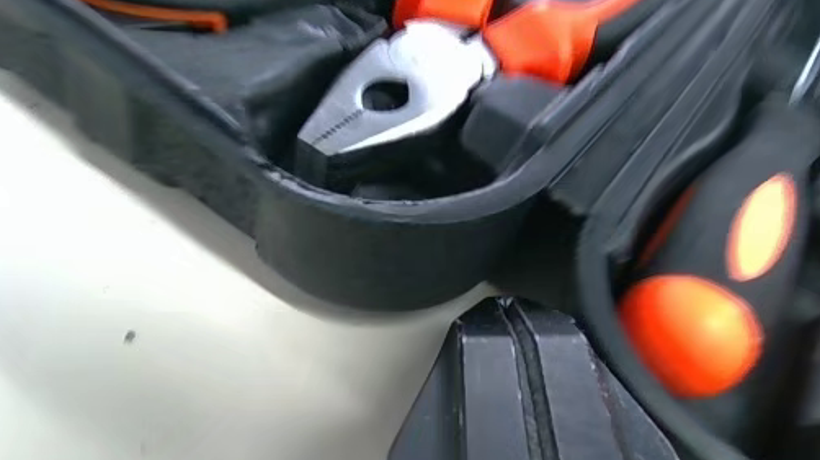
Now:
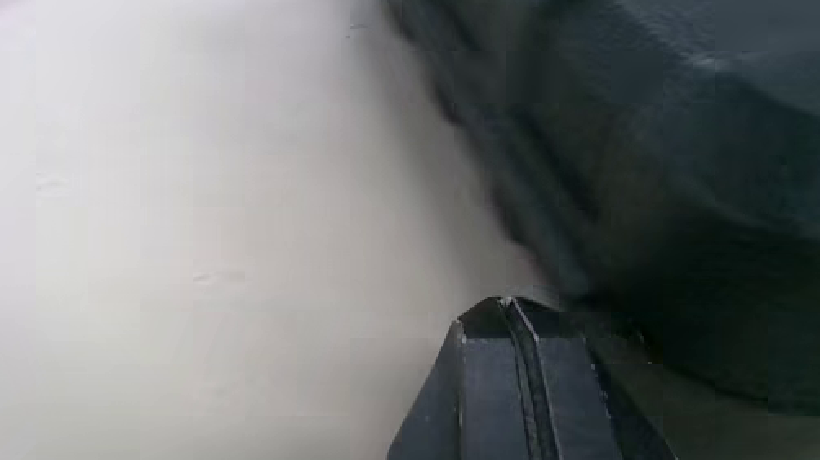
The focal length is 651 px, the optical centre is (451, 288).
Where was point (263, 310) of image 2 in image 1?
[129, 407]
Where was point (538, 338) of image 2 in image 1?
on the gripper
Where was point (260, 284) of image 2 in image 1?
[134, 363]
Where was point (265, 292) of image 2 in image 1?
[138, 378]
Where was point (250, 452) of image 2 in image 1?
out of view
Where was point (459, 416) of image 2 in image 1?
on the gripper
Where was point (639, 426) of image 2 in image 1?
on the gripper
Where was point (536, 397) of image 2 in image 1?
on the gripper
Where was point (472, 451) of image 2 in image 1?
on the gripper
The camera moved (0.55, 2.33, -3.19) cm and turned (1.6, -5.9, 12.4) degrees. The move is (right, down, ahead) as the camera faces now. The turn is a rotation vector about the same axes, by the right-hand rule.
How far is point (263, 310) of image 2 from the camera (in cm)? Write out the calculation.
In image 1: (129, 407)
Lens distortion: small
Corrected for the turn = (129, 407) rotated by (-1.6, 5.9, -12.4) degrees = (240, 478)
Disparity in y = 478 - 310 = 168 px
Pixels from centre = 478 - 288 = 190 px
Depth = (focal length * move down - pixels from centre * move ahead) / disparity = (651 * 2.33 - 190 * (-3.19)) / 168 = (1516.83 - (-606.1)) / 168 = 2122.93 / 168 = 12.6 cm
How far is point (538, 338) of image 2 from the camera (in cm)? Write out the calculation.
In image 1: it moves with the camera, so can't triangulate
Estimated depth ≈ 7.5 cm
